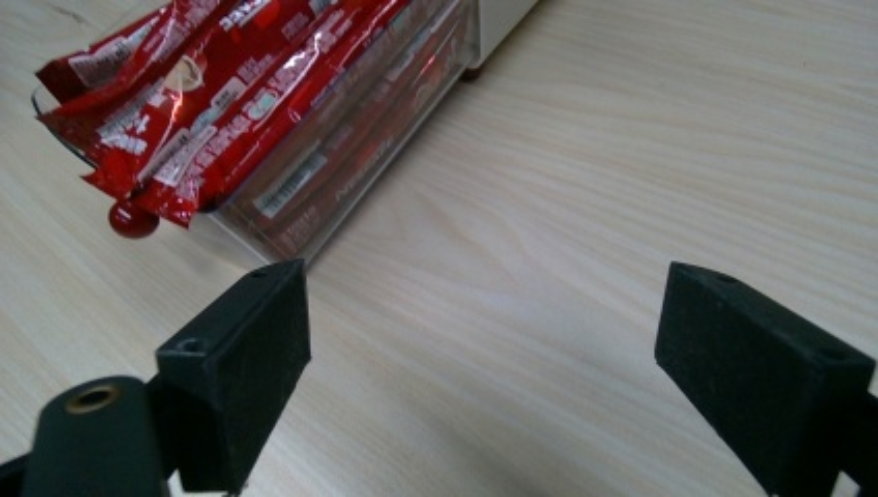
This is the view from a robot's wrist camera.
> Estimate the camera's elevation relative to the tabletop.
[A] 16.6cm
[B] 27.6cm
[A] 16.6cm
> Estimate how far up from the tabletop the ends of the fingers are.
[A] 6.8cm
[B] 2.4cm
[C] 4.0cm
[A] 6.8cm
